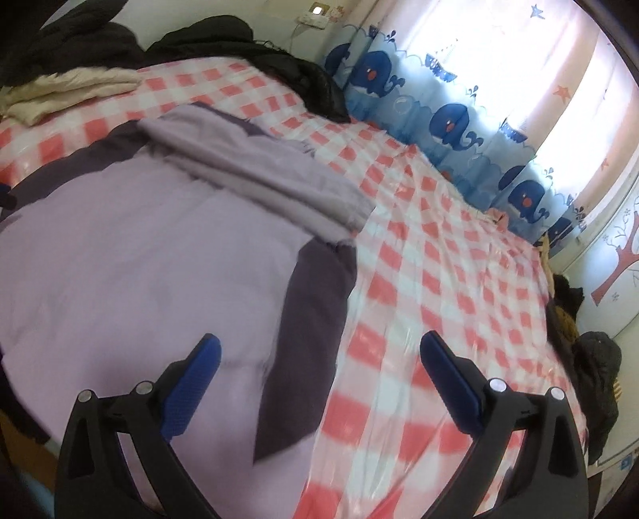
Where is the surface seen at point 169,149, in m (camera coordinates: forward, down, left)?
(0.378, -0.228, 0.298)

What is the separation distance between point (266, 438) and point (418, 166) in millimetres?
919

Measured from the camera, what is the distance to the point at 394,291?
449 mm

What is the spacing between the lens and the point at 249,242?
1.153 feet

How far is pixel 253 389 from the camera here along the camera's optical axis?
0.233 metres

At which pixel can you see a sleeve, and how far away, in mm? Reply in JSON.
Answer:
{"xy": [255, 172], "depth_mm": 410}

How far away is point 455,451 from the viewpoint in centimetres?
26.0

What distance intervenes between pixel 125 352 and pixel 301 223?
338 mm

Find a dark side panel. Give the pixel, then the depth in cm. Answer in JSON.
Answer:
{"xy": [303, 339], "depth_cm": 30.0}

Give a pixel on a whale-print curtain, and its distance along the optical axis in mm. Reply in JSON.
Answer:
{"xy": [451, 128], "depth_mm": 850}

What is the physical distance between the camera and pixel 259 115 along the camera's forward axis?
660 millimetres

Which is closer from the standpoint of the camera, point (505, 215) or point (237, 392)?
point (237, 392)

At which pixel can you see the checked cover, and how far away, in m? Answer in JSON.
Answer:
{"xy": [439, 280], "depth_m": 0.542}

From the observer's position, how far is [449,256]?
24.73 inches

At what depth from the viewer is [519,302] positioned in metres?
0.639

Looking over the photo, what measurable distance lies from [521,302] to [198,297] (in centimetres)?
93.7

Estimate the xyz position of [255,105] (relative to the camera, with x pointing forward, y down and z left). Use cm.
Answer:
(65.9, -52.0, 21.3)

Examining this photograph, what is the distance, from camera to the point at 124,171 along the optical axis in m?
0.309

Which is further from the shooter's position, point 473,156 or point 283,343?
point 473,156

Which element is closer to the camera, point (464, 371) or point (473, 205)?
point (464, 371)

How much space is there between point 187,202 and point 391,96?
96.8cm
